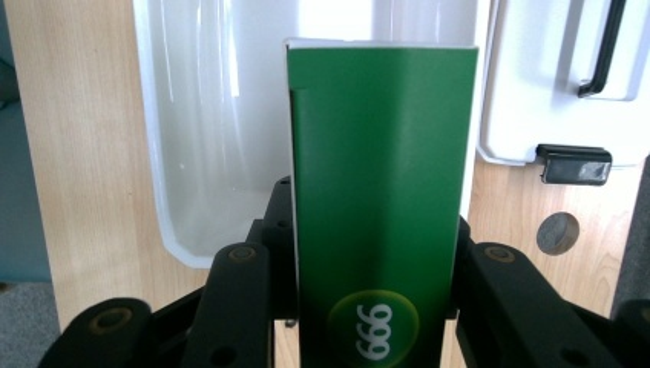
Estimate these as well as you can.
How far back from the lens is the point at (94, 252)?
Answer: The depth is 12 inches.
The point at (45, 203) is it farther from camera than the point at (299, 195)? Reply YES or NO.
Answer: YES
Is the point at (644, 97) farther from the camera than the point at (327, 206)? Reply YES or NO.
Answer: YES
depth from camera for the point at (281, 37)
Answer: The point at (281, 37) sits about 11 inches away.
The point at (123, 183) is how far from the camera?
Answer: 12 inches.
Taking depth into account, what's the distance between the point at (644, 97) and the point at (327, 206)?
Answer: About 15 inches.
